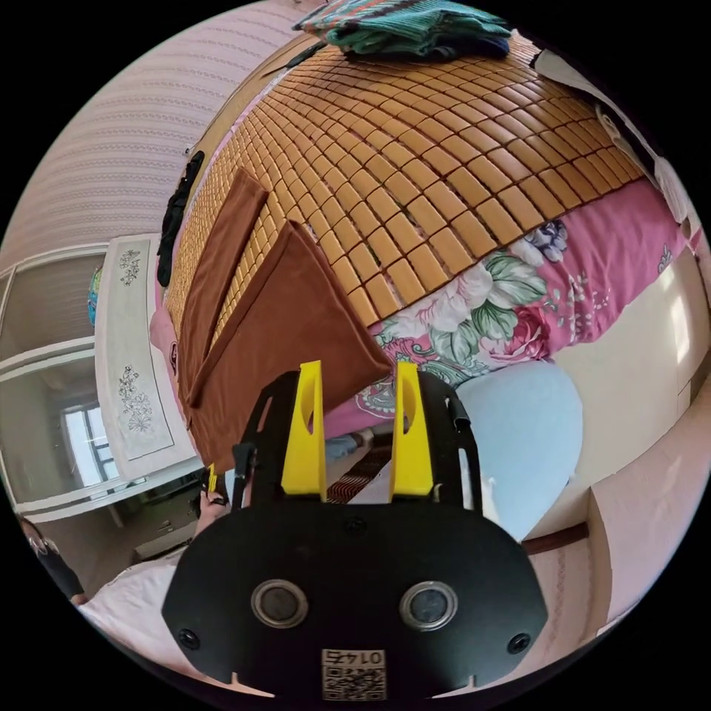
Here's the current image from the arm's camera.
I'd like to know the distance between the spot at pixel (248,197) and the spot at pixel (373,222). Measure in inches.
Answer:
10.4
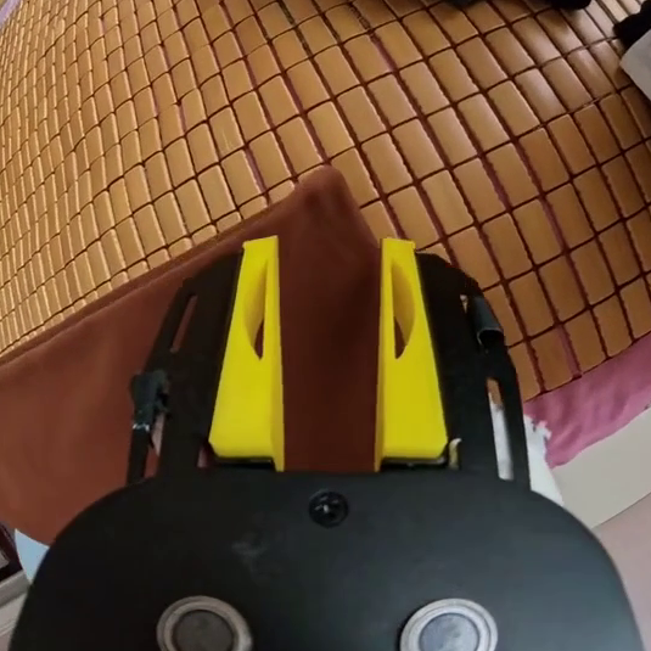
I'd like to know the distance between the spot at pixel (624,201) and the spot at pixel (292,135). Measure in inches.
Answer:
7.8
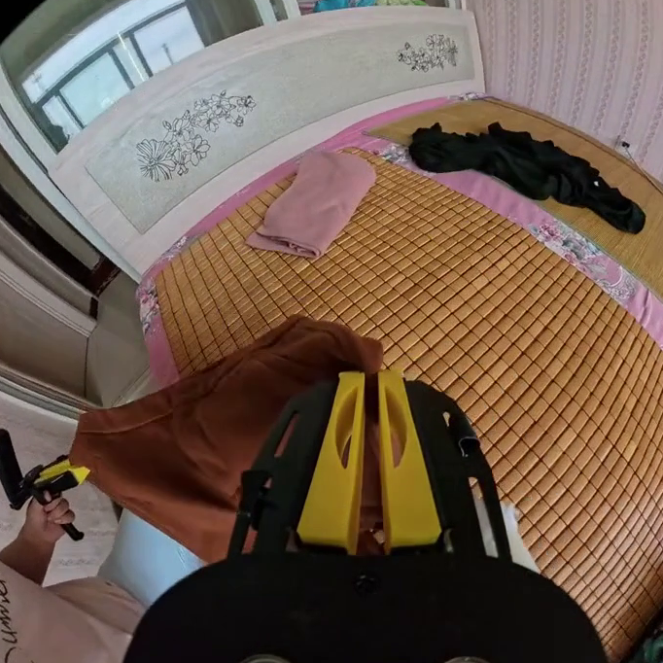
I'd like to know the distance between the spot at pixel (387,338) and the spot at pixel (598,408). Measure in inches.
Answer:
11.3
